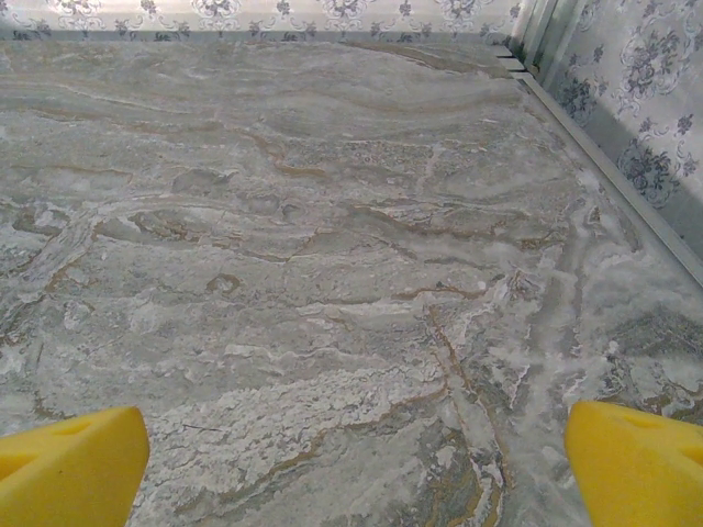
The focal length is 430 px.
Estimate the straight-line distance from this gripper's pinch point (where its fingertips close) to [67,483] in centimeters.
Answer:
5.3

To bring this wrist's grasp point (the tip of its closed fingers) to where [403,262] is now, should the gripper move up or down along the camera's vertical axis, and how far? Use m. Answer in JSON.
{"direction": "up", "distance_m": 0.036}

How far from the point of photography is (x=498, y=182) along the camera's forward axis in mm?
266

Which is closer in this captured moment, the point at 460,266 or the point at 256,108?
the point at 460,266

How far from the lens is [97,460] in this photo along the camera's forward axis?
0.253 feet

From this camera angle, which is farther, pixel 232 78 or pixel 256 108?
pixel 232 78

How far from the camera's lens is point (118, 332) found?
180 mm

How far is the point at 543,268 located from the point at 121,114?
0.918 ft

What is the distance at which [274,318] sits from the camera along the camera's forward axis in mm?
190

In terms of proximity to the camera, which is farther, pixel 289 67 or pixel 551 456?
pixel 289 67

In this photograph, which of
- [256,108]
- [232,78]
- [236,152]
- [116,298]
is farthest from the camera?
[232,78]

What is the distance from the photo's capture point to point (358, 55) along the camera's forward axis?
1.201 ft

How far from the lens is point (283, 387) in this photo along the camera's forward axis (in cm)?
17.0

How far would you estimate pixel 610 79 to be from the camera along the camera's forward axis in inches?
14.69

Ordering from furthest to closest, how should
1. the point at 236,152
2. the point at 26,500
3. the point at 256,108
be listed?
the point at 256,108 > the point at 236,152 > the point at 26,500

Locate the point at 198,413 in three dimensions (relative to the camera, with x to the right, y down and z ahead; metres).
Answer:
(-0.058, 0.056, 0.161)

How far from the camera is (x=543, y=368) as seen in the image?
0.603 feet

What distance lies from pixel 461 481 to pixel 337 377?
2.34 inches

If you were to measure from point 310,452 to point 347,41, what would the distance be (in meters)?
0.35

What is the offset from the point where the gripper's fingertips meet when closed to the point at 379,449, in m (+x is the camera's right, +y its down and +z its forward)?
(0.009, 0.033, 0.064)

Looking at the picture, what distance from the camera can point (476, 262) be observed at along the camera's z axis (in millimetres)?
221

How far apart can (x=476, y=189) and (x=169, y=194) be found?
0.18 meters

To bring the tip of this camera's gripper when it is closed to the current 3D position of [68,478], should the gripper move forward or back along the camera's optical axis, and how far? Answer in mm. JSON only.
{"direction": "back", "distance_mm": 23}

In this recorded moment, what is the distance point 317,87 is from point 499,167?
0.491 ft

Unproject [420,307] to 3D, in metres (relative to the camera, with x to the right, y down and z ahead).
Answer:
(0.031, 0.020, 0.200)

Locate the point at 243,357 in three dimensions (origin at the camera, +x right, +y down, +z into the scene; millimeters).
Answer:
(-45, 39, 177)

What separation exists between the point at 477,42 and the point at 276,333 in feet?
1.31
